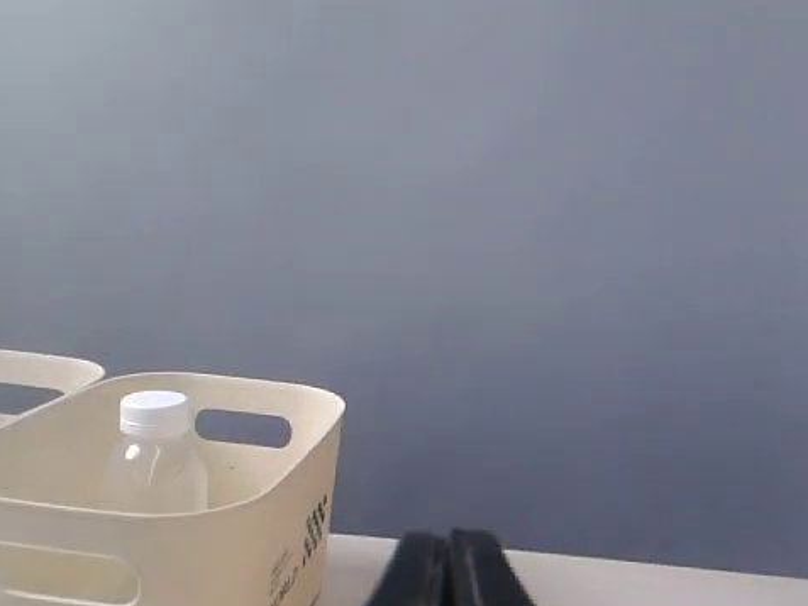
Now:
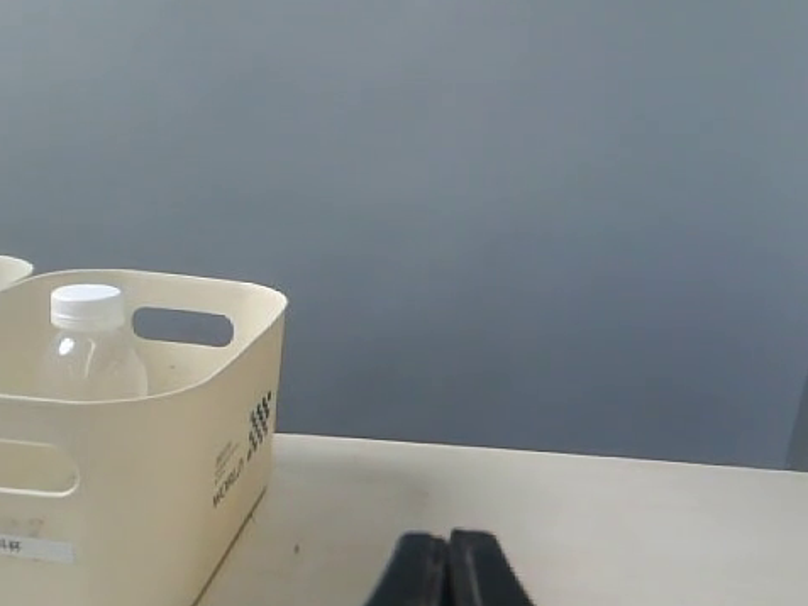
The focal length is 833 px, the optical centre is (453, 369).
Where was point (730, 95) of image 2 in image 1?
[783, 199]
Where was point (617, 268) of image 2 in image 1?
[671, 367]
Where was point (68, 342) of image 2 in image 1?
[135, 448]
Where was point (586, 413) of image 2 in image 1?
[642, 513]
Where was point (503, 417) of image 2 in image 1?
[557, 515]
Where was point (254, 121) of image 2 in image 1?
[317, 227]
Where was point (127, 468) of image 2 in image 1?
[187, 581]
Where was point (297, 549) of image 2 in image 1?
out of view
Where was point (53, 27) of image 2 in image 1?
[133, 143]
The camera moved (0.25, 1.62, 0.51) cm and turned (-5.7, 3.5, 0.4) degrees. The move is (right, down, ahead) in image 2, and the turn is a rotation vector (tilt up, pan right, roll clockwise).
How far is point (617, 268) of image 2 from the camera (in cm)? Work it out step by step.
Match in image 1: (671, 367)
Lens distortion: small
Corrected for the turn = (671, 367) rotated by (5.7, -3.5, -0.4) degrees = (618, 283)
Parallax in y = 283 - 268 = 15 px
Pixels from centre = 283 - 369 = -86 px
Depth = (focal length * move down - pixels from centre * move ahead) / parallax = (833 * 1.62 - (-86) * 0.51) / 15 = (1349.46 - (-43.86)) / 15 = 1393.32 / 15 = 92.9 cm
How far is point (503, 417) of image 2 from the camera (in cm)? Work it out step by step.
Match in image 1: (557, 515)
Lens distortion: small
Corrected for the turn = (557, 515) rotated by (5.7, -3.5, -0.4) degrees = (505, 430)
Parallax in y = 430 - 417 = 13 px
Pixels from centre = 430 - 369 = 61 px
Depth = (focal length * move down - pixels from centre * move ahead) / parallax = (833 * 1.62 - 61 * 0.51) / 13 = (1349.46 - 31.11) / 13 = 1318.35 / 13 = 101.4 cm
